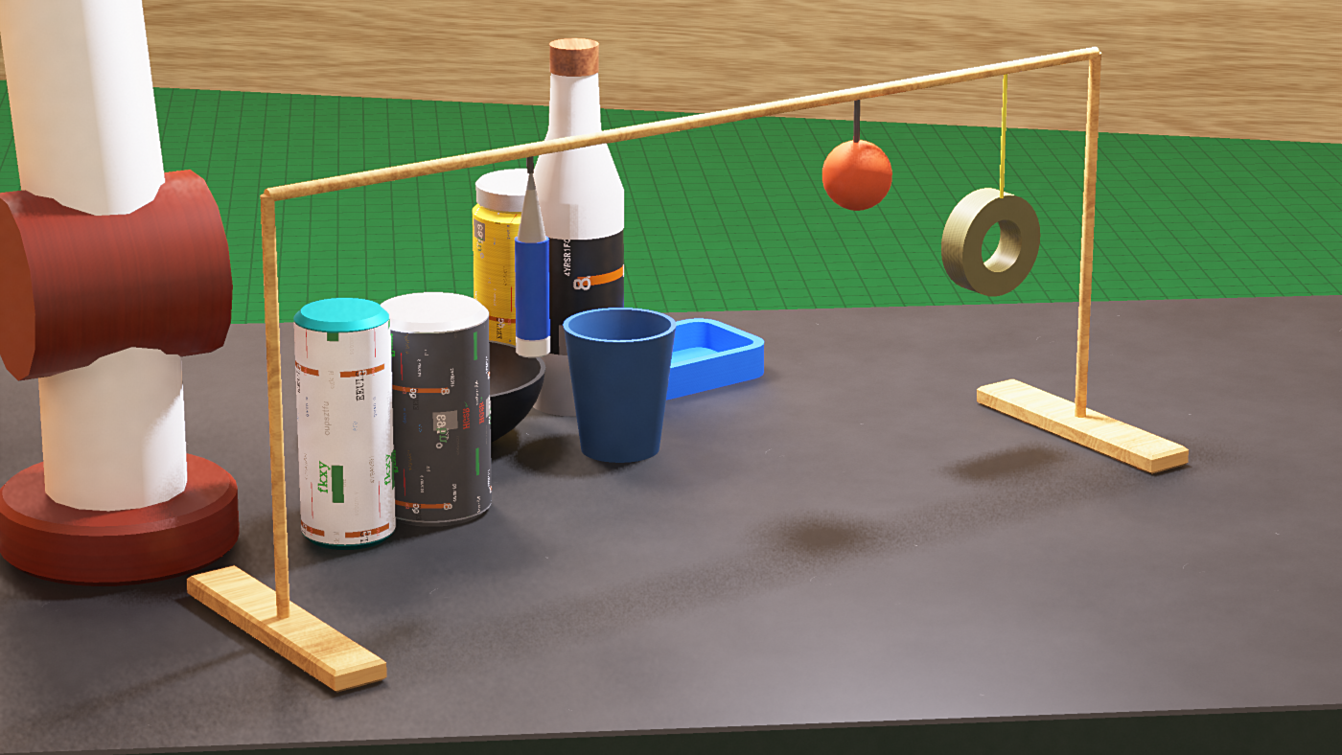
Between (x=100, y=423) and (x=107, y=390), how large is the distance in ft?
0.065

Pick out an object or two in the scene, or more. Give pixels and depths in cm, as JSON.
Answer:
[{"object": "ball", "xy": [857, 175], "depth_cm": 188.0}, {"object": "can", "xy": [344, 423], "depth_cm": 184.4}]

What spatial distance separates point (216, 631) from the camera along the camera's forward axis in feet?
5.776

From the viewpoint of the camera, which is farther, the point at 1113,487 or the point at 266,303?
the point at 1113,487

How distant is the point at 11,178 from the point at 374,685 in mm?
3699

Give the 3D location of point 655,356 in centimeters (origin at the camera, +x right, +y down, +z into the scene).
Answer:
(-0.9, -1.2, 198.8)

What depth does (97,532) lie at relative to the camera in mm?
1808

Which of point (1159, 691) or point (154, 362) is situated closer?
point (1159, 691)

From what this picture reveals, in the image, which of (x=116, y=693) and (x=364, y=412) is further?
(x=364, y=412)

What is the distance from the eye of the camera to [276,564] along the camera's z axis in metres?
1.738

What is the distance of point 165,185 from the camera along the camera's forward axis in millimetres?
1818

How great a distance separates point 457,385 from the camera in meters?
1.881

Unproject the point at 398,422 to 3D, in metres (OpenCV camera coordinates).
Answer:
(-0.154, 0.025, 1.888)

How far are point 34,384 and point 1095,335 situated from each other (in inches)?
27.64

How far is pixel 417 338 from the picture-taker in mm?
1868

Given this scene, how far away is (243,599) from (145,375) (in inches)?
5.53

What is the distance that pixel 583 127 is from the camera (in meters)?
2.046

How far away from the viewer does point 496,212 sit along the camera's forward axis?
2.131 metres
